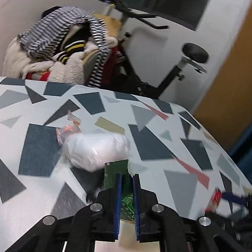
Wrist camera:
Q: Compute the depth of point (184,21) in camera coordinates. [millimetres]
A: Measured from the camera, point (184,21) is 1101 millimetres away.
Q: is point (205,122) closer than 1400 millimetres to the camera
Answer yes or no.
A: yes
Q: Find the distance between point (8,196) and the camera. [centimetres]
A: The range from the camera to point (8,196) is 17.8 centimetres.
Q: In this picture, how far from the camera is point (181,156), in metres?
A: Looking through the camera, point (181,156) is about 0.420 metres away.
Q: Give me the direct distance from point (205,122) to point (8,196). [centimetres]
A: The distance from point (205,122) to point (8,196) is 85.8 centimetres.
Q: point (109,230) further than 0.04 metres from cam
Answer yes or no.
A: yes
